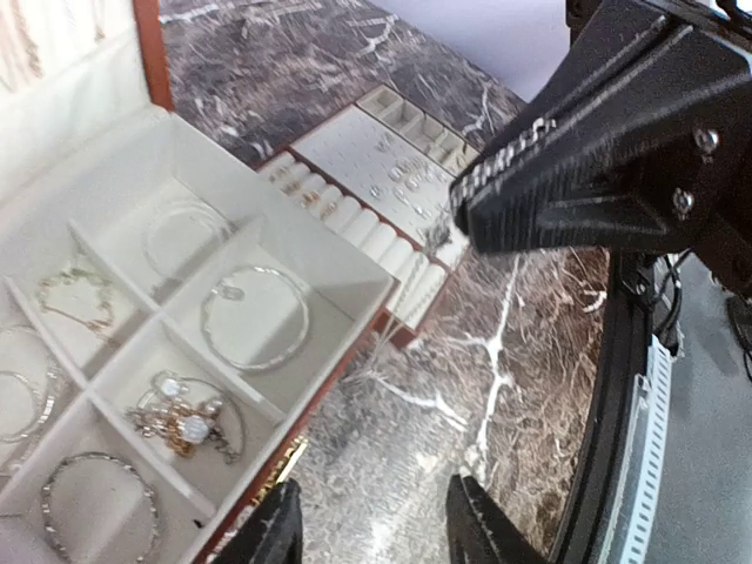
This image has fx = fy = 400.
1. Relative to the gripper, is the mixed jewelry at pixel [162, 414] on the right? (Y/N)
N
2. Which vertical direction in the frame moves the gripper toward the lid?
up
3. In the picture, does the lid sit to the left or to the right of the jaws of the gripper?
left
4. Assuming the mixed jewelry stays put, should the lid be carried down or up in the picture to reach it?
down
